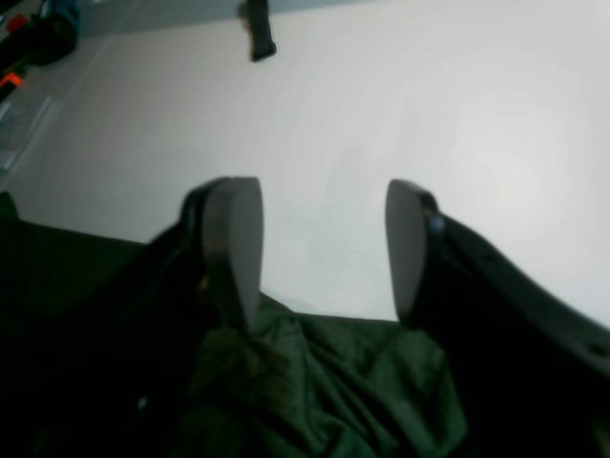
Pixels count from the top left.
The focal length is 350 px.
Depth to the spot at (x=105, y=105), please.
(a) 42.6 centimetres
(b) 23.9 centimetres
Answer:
(a) 42.6 centimetres
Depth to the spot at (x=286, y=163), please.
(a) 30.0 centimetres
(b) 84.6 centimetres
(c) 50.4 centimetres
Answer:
(a) 30.0 centimetres
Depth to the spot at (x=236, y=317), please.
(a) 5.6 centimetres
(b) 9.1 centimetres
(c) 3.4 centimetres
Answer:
(b) 9.1 centimetres
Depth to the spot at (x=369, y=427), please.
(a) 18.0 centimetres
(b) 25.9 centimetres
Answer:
(a) 18.0 centimetres
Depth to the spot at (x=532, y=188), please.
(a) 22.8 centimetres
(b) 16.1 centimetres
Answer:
(a) 22.8 centimetres
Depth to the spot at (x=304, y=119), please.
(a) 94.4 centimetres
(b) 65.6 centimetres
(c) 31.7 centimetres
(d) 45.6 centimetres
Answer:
(c) 31.7 centimetres
